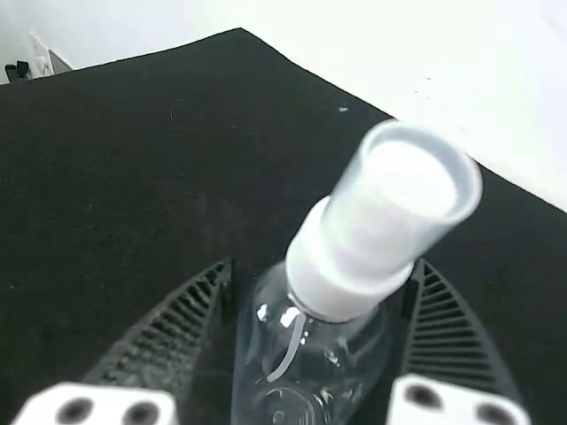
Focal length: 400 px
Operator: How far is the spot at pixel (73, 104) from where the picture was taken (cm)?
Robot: 31.5 centimetres
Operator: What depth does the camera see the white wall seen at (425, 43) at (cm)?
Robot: 33.5 centimetres
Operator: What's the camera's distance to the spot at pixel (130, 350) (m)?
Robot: 0.093 metres
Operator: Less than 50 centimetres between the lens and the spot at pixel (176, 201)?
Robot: yes
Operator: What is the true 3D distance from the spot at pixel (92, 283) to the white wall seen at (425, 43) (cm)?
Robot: 30.7 centimetres
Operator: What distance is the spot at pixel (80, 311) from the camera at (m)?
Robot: 0.192 metres
